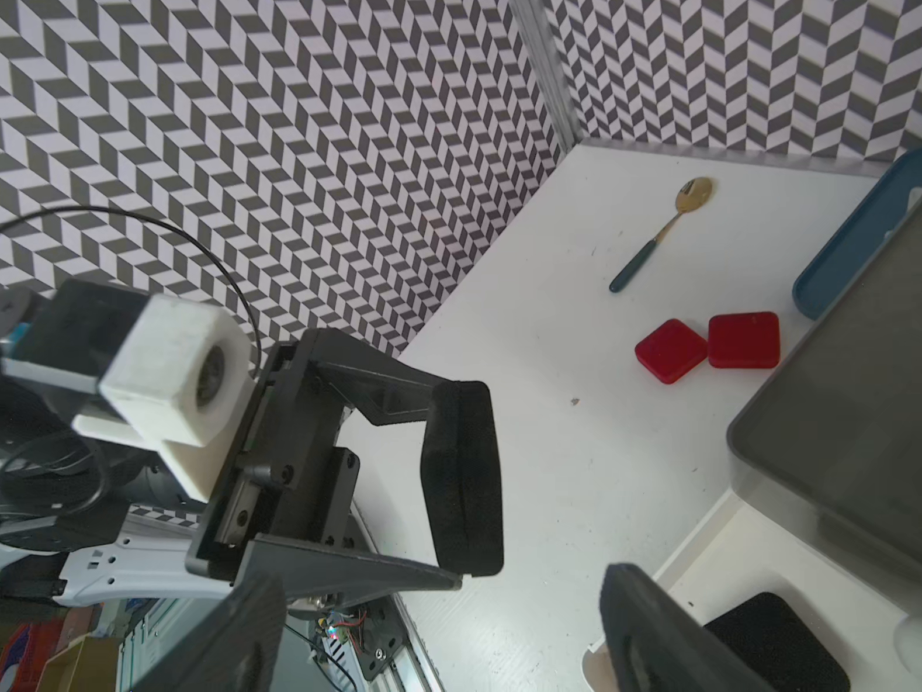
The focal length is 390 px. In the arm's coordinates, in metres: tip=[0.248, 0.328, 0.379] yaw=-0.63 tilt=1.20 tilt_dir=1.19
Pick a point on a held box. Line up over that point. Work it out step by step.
Held box: pixel (465, 476)
Where the gripper would land: (646, 656)
Offset right in the picture ≈ -0.003 m
Offset up in the picture ≈ 0.035 m
Picture right, in the arm's axes = (cos(yaw), sin(yaw)) = (cos(-0.63), sin(-0.63)) = (0.808, -0.589)
Picture up, in the arm's axes = (-sin(yaw), cos(yaw)) = (0.589, 0.808)
Move = offset right · picture right + offset up · picture up = -0.003 · (0.808, -0.589) + 0.035 · (0.589, 0.808) = (0.018, 0.030) m
New position = tip + move = (0.248, 0.328) + (0.018, 0.030) = (0.266, 0.358) m
Distance to move = √(0.018² + 0.030²) = 0.035 m
Lined up before moving (within 0.02 m)? 0.035 ≥ 0.02, so no
